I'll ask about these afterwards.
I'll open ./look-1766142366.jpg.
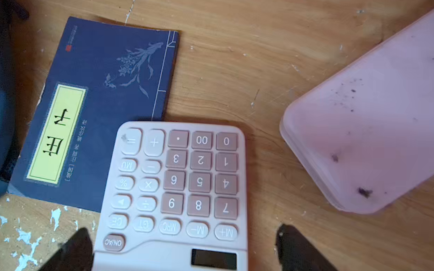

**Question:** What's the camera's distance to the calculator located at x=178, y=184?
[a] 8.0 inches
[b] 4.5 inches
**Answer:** a

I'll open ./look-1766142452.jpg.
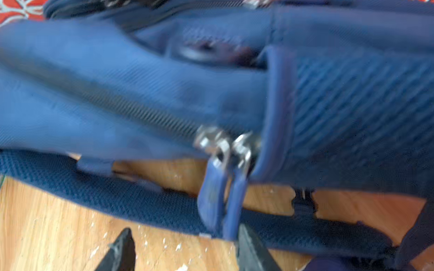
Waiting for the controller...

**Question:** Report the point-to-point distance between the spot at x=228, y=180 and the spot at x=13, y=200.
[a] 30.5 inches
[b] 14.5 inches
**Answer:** b

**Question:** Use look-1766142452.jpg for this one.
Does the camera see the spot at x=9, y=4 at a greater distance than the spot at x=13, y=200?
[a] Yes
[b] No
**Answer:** a

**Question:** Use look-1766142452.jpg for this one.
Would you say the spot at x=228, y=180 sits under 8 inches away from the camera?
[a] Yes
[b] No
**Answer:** a

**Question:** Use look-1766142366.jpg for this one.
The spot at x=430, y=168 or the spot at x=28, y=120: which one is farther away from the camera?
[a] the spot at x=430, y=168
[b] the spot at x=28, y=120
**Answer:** b

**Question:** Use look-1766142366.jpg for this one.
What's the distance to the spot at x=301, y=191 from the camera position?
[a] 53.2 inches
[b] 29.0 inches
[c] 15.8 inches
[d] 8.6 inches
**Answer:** d

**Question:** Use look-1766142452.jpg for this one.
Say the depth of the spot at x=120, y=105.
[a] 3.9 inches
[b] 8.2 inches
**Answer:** a

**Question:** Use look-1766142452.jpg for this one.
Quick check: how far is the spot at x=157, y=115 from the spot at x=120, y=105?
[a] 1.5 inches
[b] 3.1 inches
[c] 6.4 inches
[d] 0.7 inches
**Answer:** d

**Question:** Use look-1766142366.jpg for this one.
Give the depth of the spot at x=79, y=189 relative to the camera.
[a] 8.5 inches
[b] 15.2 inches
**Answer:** a

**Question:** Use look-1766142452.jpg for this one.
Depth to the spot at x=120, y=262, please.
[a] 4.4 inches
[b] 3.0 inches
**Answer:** b

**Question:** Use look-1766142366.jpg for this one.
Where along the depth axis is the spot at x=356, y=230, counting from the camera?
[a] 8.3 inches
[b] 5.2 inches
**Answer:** a

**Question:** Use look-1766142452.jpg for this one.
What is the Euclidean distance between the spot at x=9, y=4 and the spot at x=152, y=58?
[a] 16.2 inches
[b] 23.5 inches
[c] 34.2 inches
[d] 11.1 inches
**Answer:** b

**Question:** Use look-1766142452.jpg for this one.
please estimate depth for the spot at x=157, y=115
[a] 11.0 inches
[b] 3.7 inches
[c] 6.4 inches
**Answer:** b

